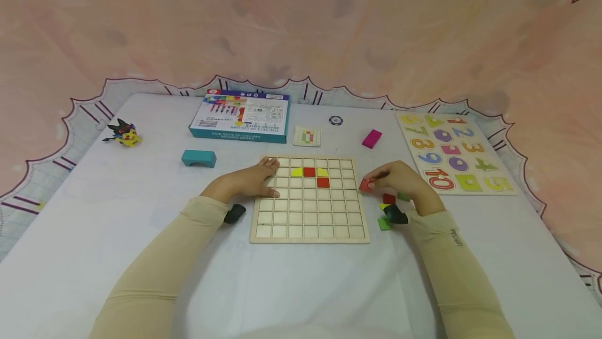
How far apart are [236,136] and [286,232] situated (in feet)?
0.92

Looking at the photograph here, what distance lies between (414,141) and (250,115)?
431 mm

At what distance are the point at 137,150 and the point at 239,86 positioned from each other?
30.0cm

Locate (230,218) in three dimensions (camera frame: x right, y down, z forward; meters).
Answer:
(-0.138, 0.097, 0.406)

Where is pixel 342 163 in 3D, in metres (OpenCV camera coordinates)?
(0.085, -0.017, 0.535)

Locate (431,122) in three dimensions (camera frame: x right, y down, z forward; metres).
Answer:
(0.357, -0.151, 0.645)

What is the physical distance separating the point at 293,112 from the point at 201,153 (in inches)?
11.04

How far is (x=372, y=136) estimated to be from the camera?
23.22 inches

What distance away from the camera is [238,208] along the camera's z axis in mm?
422

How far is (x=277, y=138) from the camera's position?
21.44 inches

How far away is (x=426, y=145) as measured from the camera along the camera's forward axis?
0.59 meters

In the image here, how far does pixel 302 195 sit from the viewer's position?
0.47 metres

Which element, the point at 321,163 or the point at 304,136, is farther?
the point at 304,136

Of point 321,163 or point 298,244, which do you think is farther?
point 321,163

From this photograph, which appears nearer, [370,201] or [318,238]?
[318,238]

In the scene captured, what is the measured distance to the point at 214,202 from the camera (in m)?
0.36

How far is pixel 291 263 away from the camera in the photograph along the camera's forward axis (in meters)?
0.39

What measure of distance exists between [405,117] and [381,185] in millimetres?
327

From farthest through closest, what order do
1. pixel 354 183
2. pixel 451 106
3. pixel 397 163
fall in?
pixel 451 106 > pixel 354 183 > pixel 397 163

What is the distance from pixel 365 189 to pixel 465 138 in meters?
0.37

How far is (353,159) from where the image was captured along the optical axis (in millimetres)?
542

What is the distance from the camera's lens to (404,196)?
477 millimetres

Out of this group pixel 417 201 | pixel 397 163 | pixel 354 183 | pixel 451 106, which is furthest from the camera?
pixel 451 106
